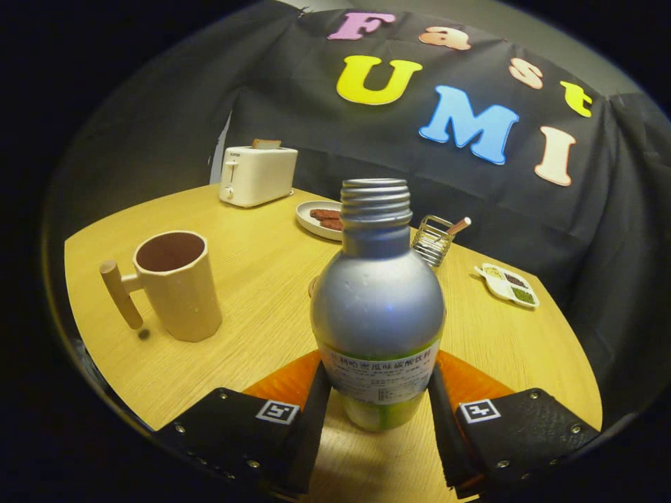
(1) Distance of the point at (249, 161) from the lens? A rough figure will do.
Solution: The z-distance from the camera to the point at (249, 161) is 48 cm.
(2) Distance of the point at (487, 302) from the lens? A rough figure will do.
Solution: The z-distance from the camera to the point at (487, 302) is 34 cm.
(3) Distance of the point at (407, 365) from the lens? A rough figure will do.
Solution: The z-distance from the camera to the point at (407, 365) is 8 cm.
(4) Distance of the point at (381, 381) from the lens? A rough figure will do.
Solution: The z-distance from the camera to the point at (381, 381) is 8 cm.
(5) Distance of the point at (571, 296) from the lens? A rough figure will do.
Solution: The z-distance from the camera to the point at (571, 296) is 47 cm.
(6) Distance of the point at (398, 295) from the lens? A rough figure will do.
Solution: The z-distance from the camera to the point at (398, 295) is 8 cm.
